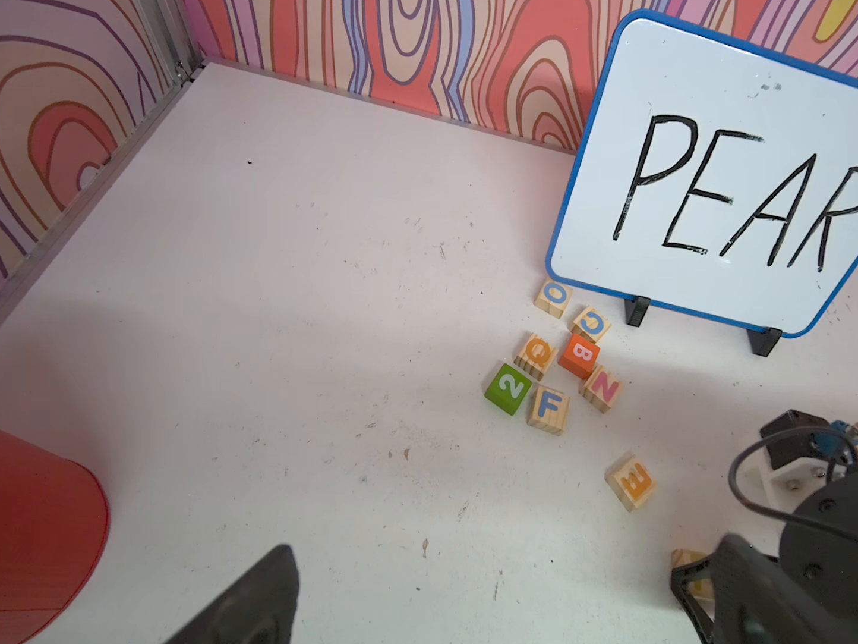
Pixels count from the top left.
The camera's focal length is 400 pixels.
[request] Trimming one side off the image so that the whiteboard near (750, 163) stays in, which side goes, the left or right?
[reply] left
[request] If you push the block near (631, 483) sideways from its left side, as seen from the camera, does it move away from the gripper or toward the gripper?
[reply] away from the gripper
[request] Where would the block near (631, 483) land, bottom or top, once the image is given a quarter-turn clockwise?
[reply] bottom
